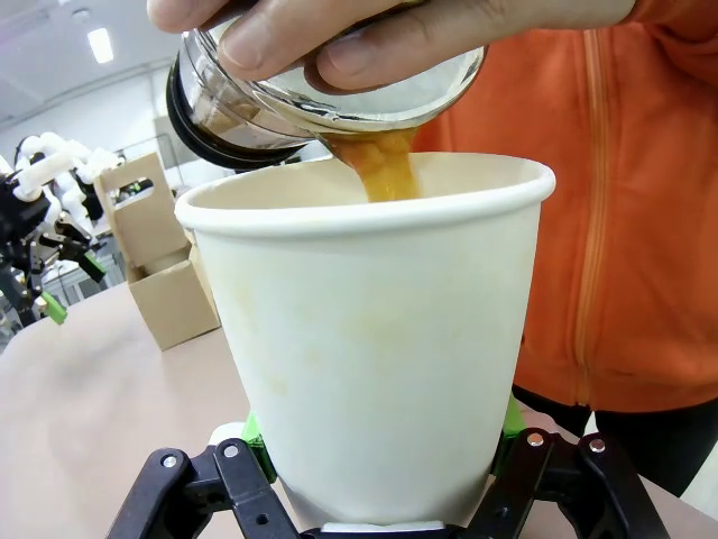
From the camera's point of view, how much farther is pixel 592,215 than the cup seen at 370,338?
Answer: ~165 millimeters.
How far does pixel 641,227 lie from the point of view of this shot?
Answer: ~208 millimeters.
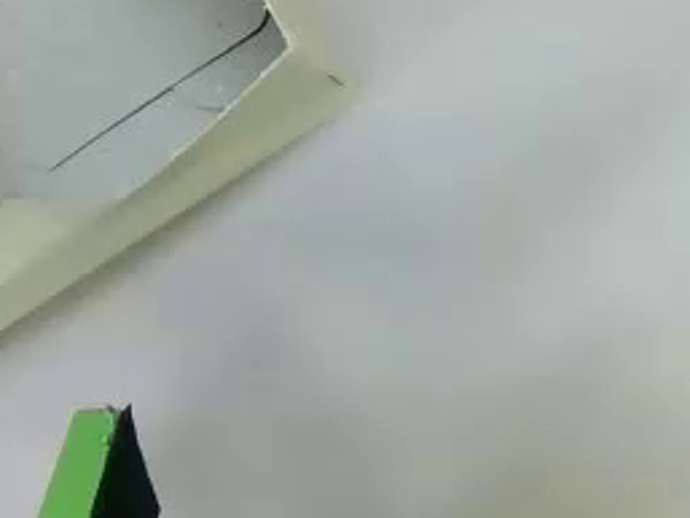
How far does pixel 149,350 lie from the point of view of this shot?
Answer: ~255 millimeters.
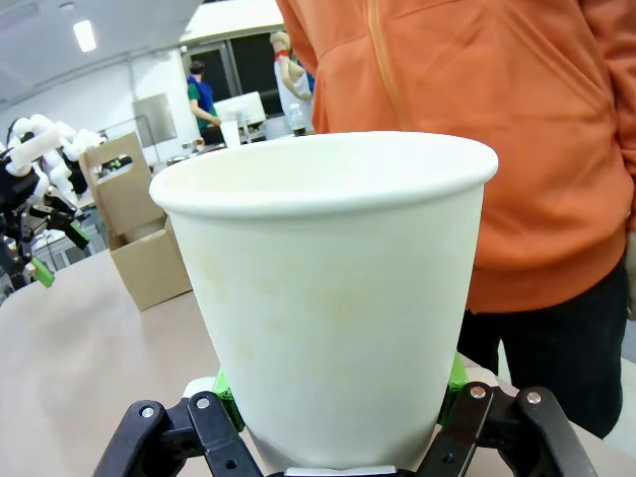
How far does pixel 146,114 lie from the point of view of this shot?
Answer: ~5553 millimeters.
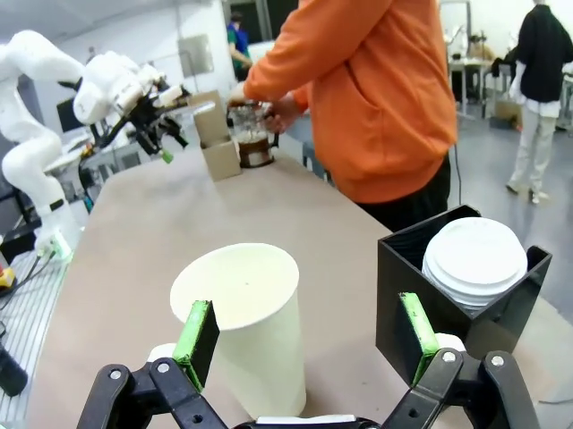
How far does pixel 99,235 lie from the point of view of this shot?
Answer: ~686 millimeters.
